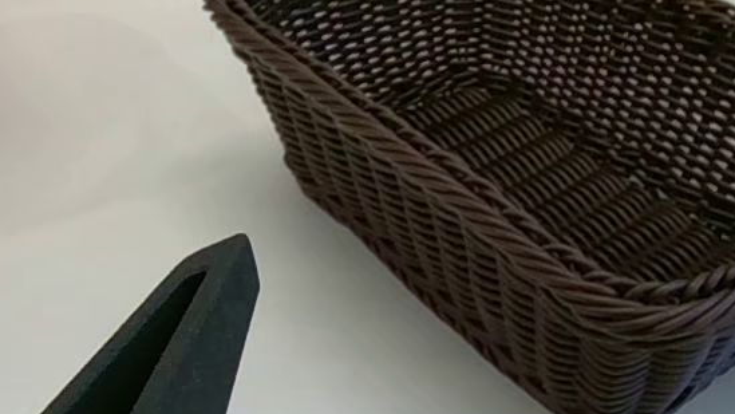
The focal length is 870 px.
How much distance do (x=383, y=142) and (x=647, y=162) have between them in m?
0.194

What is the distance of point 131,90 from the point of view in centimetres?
61.2

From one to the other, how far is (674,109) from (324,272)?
0.209m

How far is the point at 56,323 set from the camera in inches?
16.91

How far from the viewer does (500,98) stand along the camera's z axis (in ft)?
1.809

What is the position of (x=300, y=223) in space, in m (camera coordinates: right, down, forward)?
(-0.034, 0.010, 0.483)

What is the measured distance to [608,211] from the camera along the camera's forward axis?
1.494ft

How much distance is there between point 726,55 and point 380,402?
0.251 m

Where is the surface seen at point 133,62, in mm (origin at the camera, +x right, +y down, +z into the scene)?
(-159, -98, 648)

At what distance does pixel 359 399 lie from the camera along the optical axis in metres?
0.379

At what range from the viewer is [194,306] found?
11.0 centimetres

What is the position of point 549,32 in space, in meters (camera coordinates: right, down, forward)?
(0.113, -0.106, 0.532)

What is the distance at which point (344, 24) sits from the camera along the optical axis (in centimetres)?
51.4

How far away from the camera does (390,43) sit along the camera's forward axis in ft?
1.767

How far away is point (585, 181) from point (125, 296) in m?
0.249

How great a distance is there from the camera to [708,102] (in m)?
0.446

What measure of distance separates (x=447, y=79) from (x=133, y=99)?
0.205 meters
